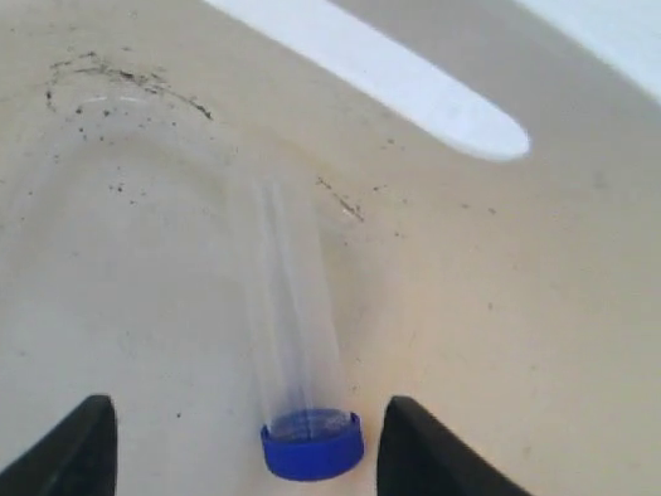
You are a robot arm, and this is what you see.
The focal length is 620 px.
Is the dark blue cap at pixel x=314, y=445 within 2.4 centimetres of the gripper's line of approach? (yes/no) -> No.
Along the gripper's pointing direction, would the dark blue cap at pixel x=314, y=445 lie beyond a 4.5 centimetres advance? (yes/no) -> Yes.
